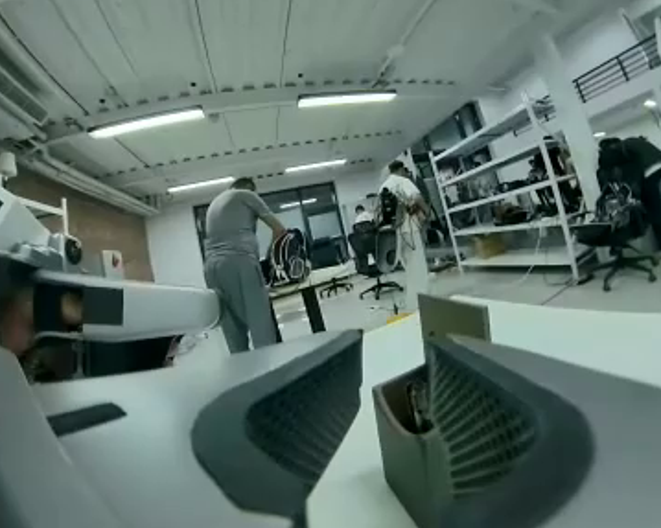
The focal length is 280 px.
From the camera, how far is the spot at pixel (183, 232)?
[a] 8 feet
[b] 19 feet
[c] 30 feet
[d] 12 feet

[b] 19 feet

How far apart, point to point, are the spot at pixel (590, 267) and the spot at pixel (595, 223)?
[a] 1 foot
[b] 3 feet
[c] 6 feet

[b] 3 feet

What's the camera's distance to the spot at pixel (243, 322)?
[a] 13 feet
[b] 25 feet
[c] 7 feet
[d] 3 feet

[c] 7 feet

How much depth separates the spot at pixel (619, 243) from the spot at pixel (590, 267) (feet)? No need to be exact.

2 feet

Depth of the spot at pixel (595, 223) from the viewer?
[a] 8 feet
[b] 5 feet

[b] 5 feet

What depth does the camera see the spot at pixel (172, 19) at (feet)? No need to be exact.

5 feet

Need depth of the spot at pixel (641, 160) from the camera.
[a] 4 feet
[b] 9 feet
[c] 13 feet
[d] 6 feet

[a] 4 feet

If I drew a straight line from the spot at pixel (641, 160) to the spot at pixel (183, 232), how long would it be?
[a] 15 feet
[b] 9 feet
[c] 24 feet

[c] 24 feet

